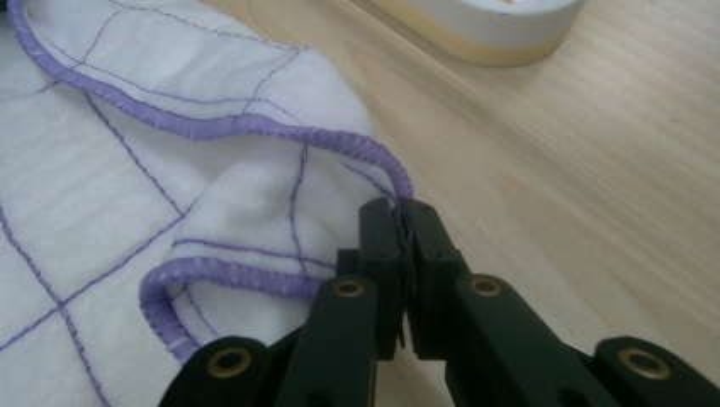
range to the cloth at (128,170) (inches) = 5
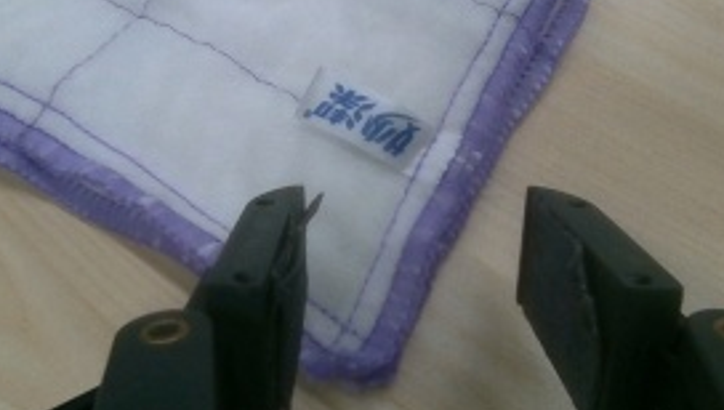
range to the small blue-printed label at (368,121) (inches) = 5
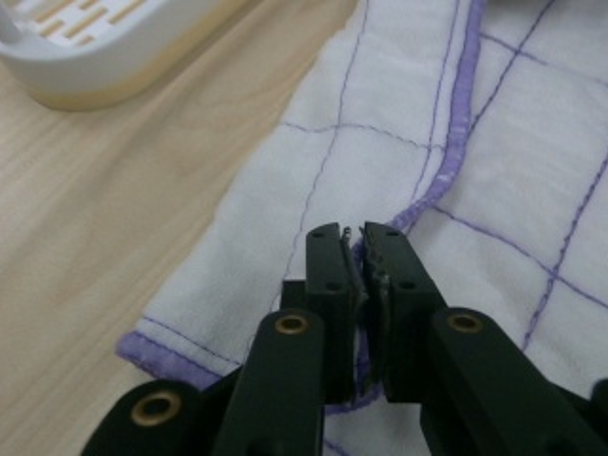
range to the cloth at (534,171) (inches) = 6
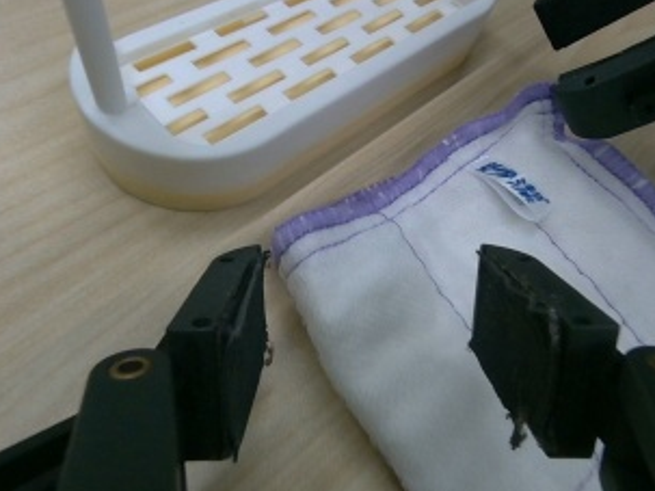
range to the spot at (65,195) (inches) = 5
